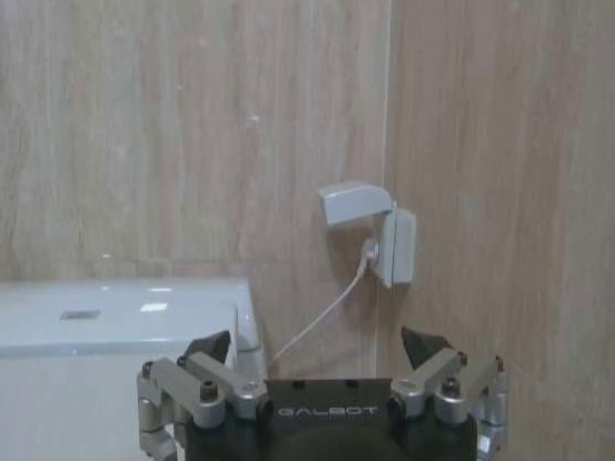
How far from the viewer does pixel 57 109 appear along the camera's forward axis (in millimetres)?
605

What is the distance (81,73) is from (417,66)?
1.856 ft

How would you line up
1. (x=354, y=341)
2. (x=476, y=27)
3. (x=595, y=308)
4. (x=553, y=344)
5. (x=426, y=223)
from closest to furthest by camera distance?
(x=595, y=308), (x=553, y=344), (x=476, y=27), (x=426, y=223), (x=354, y=341)

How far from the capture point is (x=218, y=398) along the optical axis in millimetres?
118

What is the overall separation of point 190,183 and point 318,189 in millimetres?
236

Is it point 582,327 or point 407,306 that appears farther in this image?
point 407,306

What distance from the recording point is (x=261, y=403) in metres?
0.118

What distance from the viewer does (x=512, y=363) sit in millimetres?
390

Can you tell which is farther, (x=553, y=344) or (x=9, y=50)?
(x=9, y=50)

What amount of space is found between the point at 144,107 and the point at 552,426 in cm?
65.3

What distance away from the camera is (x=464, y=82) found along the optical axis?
1.601 feet

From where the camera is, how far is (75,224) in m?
0.647

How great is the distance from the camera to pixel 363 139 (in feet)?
2.197

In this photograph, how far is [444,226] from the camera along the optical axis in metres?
0.528

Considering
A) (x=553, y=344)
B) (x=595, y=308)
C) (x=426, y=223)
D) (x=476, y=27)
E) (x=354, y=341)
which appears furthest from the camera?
(x=354, y=341)

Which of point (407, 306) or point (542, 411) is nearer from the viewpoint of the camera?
point (542, 411)

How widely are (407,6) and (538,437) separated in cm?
55.7

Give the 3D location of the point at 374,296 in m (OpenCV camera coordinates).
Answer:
(0.125, 0.091, 0.677)

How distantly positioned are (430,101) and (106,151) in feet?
1.839

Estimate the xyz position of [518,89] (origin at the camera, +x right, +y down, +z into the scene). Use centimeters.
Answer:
(22.7, -11.4, 38.8)

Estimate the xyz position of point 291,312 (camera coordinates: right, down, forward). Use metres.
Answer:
(-0.029, 0.115, 0.680)

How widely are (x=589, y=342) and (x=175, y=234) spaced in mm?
611

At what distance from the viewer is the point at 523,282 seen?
0.378 metres
